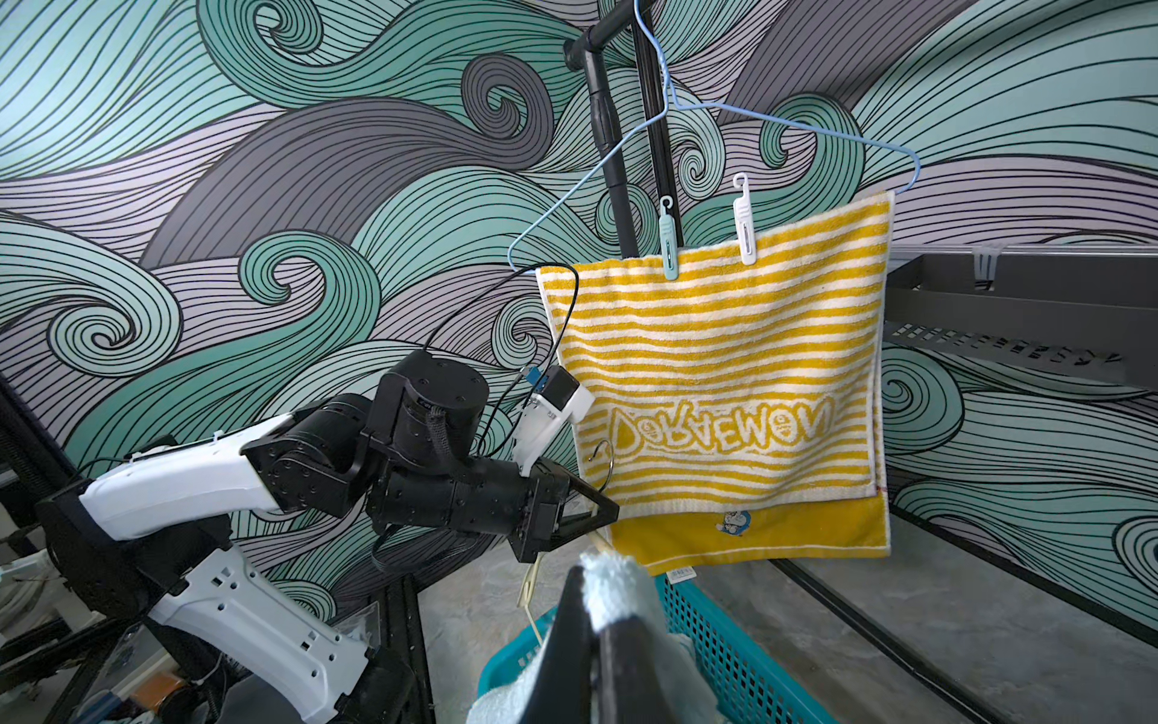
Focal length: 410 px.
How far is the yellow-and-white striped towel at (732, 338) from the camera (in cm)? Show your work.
Real size ≈ 29.2 cm
Endpoints: (721, 244), (752, 509)
Size in pixels = √((752 − 721)² + (509 − 244)²) = 267 px
Distance from the camera = focal length × real size / size in pixels = 410 × 29.2 / 267 = 44.8 cm
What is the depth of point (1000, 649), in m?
0.466
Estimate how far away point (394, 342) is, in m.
0.679
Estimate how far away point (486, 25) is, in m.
0.643
